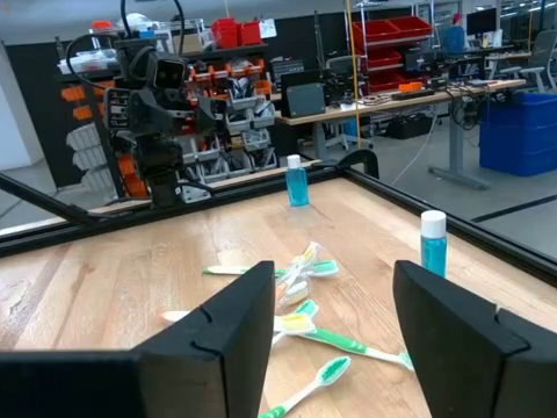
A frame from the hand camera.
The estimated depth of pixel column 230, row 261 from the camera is 1.7 ft.
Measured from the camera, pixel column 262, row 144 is 7.9 ft away.
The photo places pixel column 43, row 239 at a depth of 2.2 ft.
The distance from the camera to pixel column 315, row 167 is 2.8 ft.
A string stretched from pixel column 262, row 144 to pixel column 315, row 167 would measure 5.3 ft.
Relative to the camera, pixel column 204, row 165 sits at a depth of 7.7 ft.
